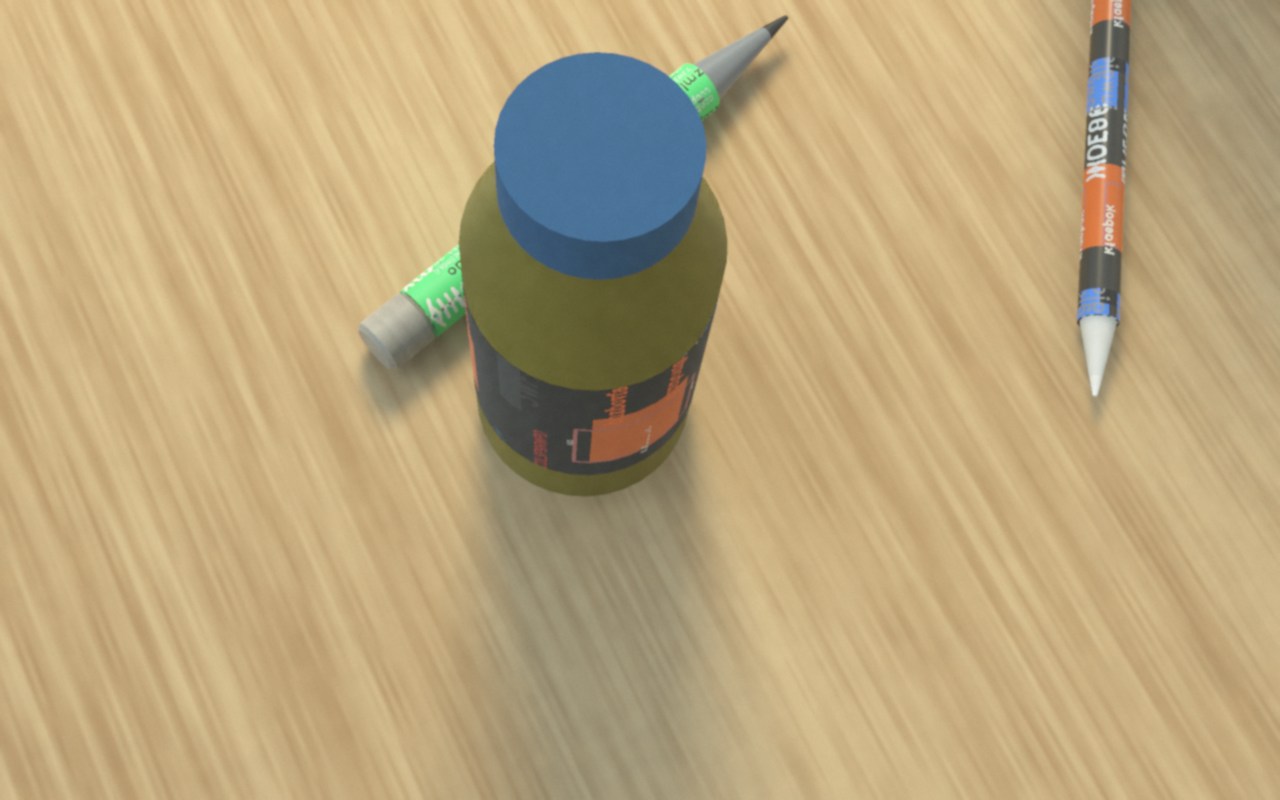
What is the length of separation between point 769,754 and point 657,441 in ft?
0.207

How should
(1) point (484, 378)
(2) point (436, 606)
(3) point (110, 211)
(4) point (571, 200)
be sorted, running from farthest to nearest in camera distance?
1. (3) point (110, 211)
2. (2) point (436, 606)
3. (1) point (484, 378)
4. (4) point (571, 200)

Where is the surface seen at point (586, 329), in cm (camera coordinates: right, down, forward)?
(-0.8, -1.1, 24.0)

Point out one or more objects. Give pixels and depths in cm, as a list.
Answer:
- bottle (591, 273): 22.9 cm

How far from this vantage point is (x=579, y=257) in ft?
0.735

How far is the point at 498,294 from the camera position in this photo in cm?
24.3

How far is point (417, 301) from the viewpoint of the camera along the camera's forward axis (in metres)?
0.314

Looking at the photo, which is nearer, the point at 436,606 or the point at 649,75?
the point at 649,75

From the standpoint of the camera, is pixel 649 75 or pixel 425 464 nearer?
pixel 649 75

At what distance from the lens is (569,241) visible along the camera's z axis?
0.220 m

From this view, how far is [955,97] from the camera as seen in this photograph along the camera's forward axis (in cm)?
35.0

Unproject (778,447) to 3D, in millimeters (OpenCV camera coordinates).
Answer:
(28, 10, 321)

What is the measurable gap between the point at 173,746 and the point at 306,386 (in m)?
0.074

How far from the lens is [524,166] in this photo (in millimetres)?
222

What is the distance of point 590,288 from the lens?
23.4 cm

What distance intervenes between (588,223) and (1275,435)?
179mm

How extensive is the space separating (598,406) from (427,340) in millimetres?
65

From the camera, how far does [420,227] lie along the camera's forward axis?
0.332 meters
